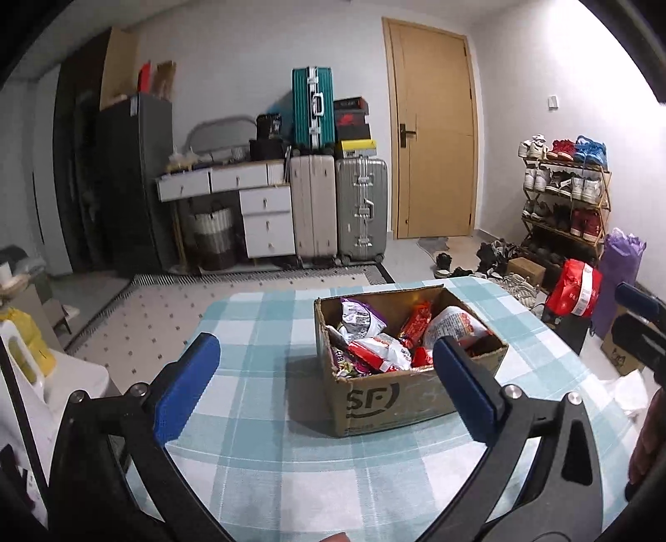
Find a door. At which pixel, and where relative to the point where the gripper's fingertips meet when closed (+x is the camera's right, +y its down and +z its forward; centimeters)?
[433, 138], offset (107.4, -129.1, 209.6)

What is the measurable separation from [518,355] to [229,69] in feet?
8.882

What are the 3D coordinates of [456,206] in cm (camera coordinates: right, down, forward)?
(140.9, -60.7, 252.0)

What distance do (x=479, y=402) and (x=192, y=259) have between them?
2443 millimetres

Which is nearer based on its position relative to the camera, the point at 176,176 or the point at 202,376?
the point at 202,376

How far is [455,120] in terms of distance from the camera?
2159mm

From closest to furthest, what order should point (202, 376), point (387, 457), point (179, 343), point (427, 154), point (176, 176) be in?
point (202, 376)
point (387, 457)
point (179, 343)
point (176, 176)
point (427, 154)

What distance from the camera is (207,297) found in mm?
1681

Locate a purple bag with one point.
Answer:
[616,275]

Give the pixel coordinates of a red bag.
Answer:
[577, 288]

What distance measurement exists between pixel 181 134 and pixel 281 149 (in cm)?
116.1

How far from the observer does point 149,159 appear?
1601mm

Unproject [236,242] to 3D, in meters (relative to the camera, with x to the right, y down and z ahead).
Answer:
(-0.790, -0.166, 2.096)

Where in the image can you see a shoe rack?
(562,196)

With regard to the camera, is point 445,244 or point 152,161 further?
point 445,244

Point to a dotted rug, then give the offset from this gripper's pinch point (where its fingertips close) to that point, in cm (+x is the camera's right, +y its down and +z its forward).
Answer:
(166, 309), offset (-114.3, 30.0, 139.1)

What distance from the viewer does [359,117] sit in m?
1.742

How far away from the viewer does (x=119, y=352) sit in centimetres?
106.5

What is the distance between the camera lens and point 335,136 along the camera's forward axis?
1.806 meters

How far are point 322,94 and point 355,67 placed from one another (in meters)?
0.613

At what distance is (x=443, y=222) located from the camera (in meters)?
2.580

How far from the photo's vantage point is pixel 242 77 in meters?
1.776

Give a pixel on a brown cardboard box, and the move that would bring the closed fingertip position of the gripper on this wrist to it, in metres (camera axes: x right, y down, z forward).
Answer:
(387, 400), offset (0.070, 0.129, 0.132)
